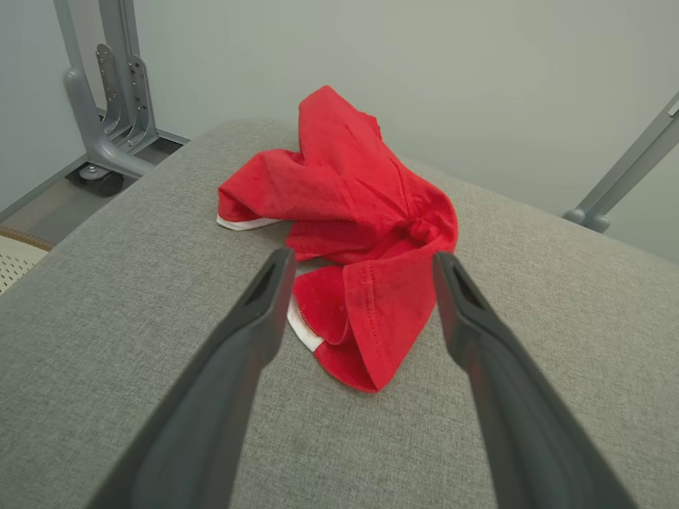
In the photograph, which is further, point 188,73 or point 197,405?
point 188,73

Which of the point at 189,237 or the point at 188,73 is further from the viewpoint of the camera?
the point at 188,73

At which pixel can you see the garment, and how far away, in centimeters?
[353,233], 22.0 centimeters

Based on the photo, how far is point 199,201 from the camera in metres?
0.283

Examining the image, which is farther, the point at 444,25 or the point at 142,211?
the point at 444,25

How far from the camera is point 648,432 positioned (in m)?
0.226

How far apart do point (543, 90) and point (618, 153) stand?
20.2 cm

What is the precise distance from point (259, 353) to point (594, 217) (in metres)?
0.826

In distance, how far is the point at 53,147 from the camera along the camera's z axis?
57.2 centimetres

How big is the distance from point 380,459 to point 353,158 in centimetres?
17.2

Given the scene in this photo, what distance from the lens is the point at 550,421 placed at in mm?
61

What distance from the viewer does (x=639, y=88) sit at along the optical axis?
1.664 feet

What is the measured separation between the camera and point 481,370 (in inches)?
3.03

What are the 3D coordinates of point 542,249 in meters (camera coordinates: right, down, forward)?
(0.204, -0.004, 0.339)

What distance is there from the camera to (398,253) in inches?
8.66

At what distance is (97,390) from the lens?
182mm

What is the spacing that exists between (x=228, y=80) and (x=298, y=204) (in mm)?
509

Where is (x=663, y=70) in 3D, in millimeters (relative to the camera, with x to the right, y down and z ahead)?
(497, -283, 483)
